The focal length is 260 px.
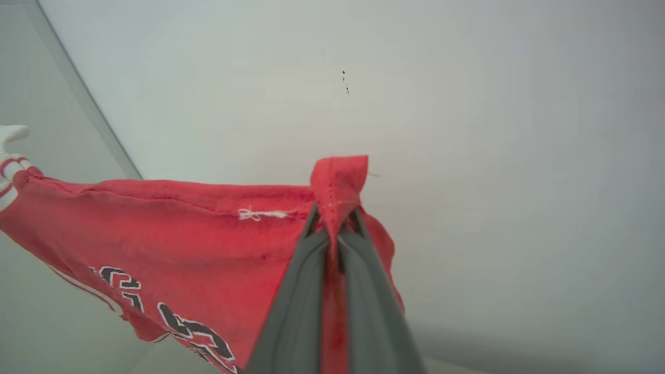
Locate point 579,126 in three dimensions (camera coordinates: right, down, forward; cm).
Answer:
(31.9, -7.5, 31.5)

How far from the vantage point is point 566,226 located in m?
0.377

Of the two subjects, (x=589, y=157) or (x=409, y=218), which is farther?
(x=409, y=218)

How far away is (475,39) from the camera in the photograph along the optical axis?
31.6 centimetres

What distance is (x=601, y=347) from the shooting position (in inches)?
17.25

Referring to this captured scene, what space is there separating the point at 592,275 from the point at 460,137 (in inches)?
12.56

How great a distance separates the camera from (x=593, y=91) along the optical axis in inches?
11.54

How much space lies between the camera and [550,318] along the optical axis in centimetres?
45.3

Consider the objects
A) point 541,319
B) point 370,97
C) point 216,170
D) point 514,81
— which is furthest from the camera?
point 216,170

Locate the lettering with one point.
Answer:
(182,322)

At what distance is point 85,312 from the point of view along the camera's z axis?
65.2 cm

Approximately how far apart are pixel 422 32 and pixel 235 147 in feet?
1.345

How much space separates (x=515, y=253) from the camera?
0.425m

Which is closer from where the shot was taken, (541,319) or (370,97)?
(370,97)

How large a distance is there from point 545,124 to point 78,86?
104.0cm

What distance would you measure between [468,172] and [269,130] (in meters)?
0.359

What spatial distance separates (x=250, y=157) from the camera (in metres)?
0.545

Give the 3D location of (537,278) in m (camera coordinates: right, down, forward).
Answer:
(0.358, 0.163, 0.431)

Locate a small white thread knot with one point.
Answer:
(254,215)
